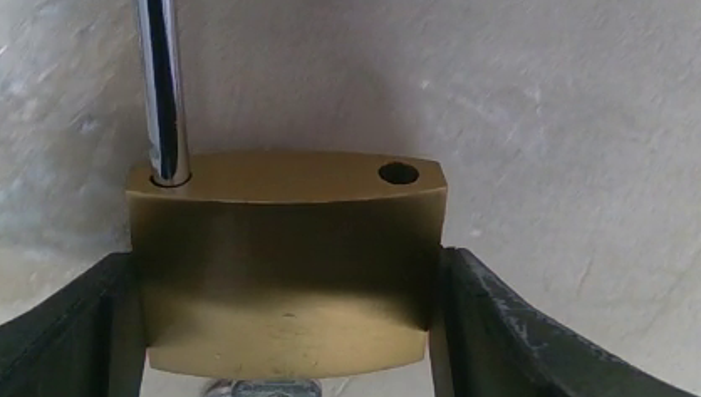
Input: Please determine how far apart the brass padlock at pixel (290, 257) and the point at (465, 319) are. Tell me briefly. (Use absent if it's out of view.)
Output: Roughly 3.2cm in a straight line.
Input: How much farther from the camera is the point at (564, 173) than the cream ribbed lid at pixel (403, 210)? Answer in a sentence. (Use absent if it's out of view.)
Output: absent
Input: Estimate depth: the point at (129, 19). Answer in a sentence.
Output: The point at (129, 19) sits about 12.2cm away.
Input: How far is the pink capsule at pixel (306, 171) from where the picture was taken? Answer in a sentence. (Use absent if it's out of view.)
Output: absent
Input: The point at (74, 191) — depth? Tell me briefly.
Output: About 14.1cm.
